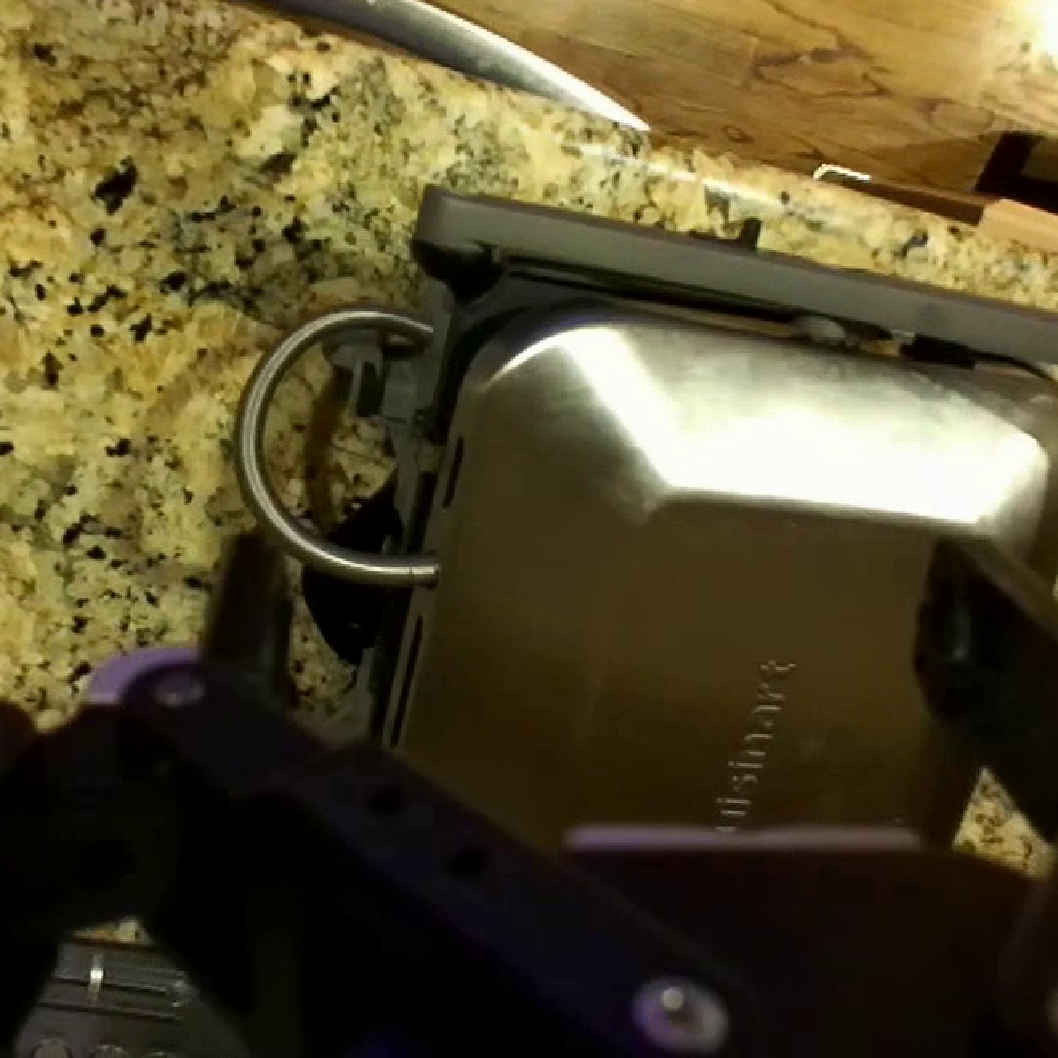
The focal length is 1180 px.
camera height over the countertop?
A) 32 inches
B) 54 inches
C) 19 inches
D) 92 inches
C
